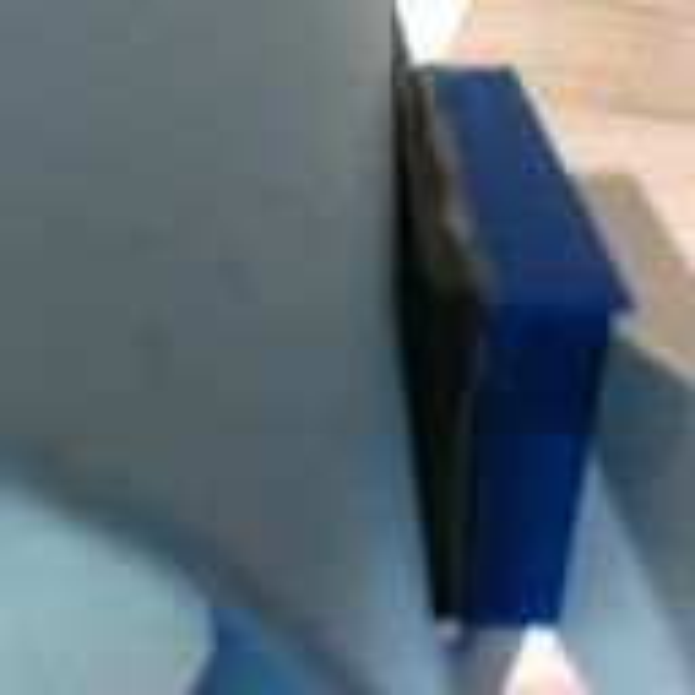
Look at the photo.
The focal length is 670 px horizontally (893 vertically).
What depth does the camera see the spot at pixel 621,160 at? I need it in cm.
around 27.7 cm

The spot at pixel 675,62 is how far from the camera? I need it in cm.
around 25.7 cm

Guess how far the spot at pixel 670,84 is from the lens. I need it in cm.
around 26.2 cm

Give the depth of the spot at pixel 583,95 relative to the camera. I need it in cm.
around 26.5 cm

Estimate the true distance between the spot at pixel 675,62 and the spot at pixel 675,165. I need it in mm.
around 35 mm

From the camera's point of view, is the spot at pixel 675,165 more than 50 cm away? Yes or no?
no

